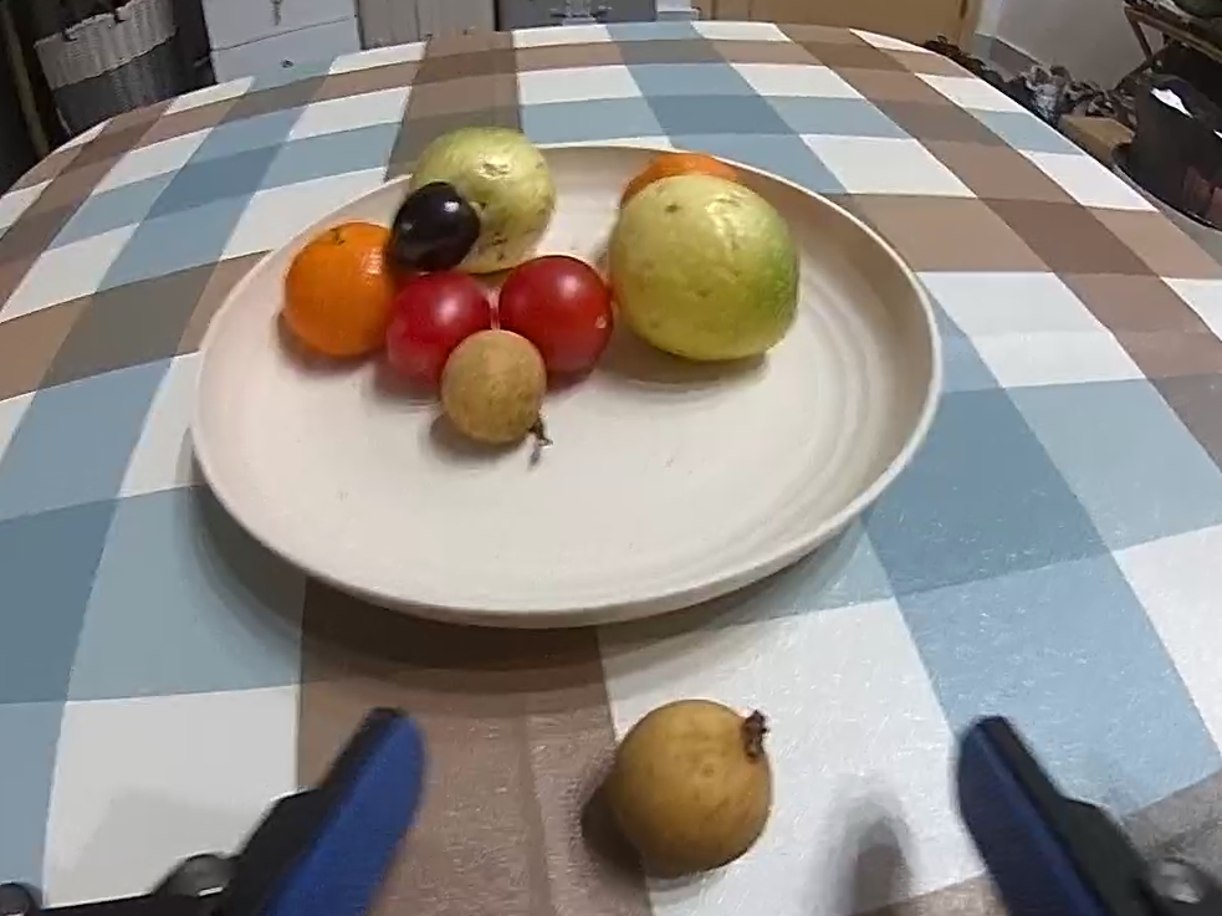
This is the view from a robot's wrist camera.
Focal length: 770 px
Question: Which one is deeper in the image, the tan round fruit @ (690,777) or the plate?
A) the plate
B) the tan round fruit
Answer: A) the plate

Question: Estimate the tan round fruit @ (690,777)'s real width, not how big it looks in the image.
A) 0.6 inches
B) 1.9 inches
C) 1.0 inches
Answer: C) 1.0 inches

